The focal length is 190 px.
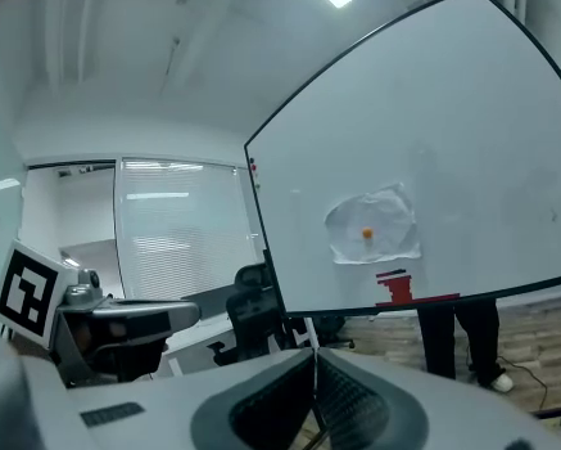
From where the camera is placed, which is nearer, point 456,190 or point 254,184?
point 456,190

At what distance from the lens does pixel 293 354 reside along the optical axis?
0.090 metres

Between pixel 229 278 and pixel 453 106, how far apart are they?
7.327 ft

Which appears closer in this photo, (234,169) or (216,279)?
(216,279)

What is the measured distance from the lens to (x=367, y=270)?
1.791 ft

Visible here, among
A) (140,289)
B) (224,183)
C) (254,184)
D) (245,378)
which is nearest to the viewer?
(245,378)

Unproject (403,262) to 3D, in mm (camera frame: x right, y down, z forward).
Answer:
(340, 99, 461)

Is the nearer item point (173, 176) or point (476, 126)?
point (476, 126)

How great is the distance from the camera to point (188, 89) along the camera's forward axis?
241.5 cm

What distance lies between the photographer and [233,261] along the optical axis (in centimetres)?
220.8

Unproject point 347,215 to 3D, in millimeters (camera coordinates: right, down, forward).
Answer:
(213, -34, 600)

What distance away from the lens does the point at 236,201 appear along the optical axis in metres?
2.480

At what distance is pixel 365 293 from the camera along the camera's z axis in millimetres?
551

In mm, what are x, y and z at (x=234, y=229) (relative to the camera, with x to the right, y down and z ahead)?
(-555, 48, 2348)

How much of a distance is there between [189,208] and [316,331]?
6.117 feet

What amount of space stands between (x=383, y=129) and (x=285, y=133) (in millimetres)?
431

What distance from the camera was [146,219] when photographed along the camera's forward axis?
1.826 metres

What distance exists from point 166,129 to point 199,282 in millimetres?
1858

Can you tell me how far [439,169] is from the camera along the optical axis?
0.390m

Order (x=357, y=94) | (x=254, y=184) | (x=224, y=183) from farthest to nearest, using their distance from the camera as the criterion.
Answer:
(x=224, y=183) > (x=254, y=184) > (x=357, y=94)

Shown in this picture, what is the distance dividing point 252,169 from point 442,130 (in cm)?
83.7

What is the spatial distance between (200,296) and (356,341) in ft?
5.944

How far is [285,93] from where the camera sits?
120.79 inches
